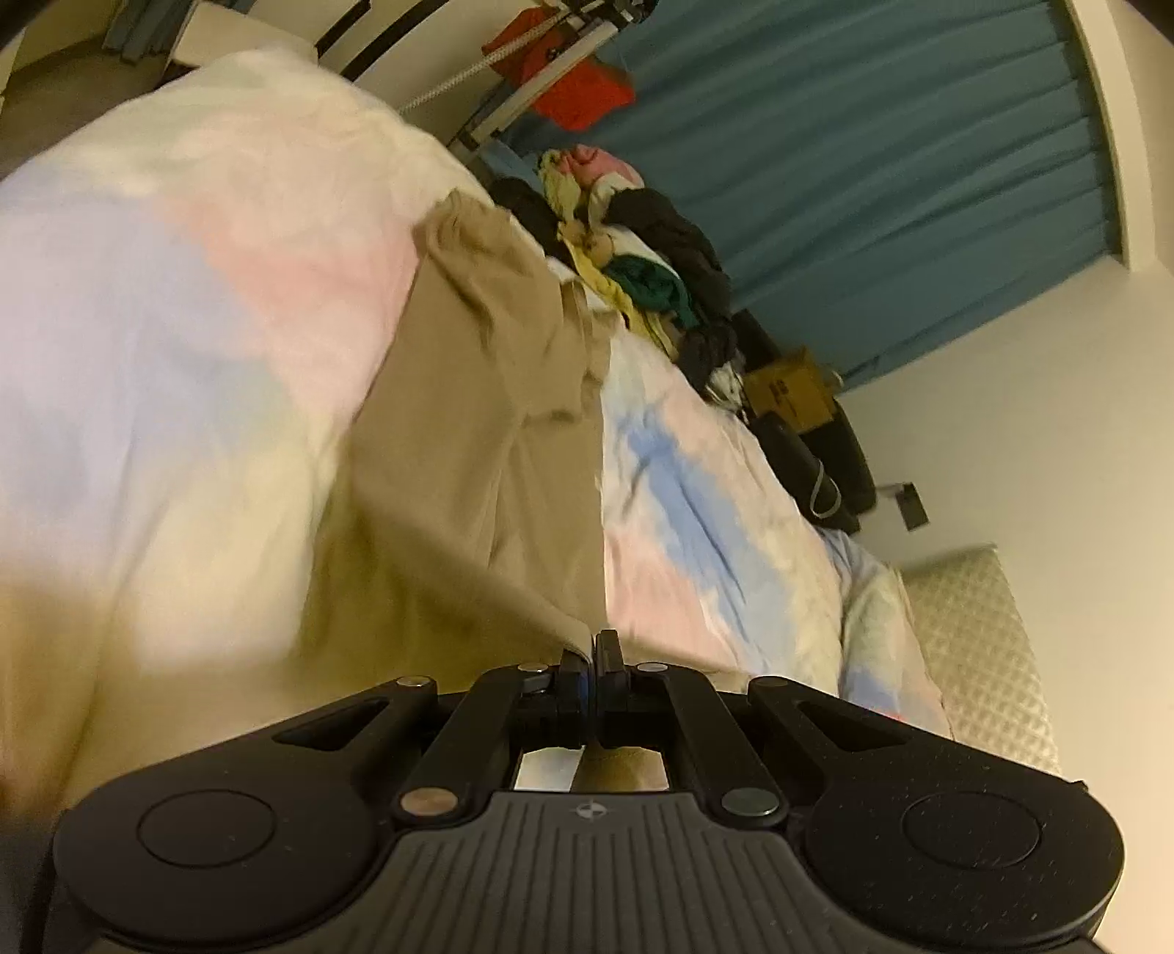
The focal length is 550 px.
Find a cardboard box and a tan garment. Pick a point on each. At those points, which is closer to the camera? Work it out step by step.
Cardboard box: at (792, 389), depth ≈ 181.1 cm
Tan garment: at (483, 385), depth ≈ 41.0 cm
Depths: 41.0 < 181.1
Answer: tan garment
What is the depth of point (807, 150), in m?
1.33
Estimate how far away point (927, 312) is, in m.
1.79
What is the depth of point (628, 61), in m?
1.13
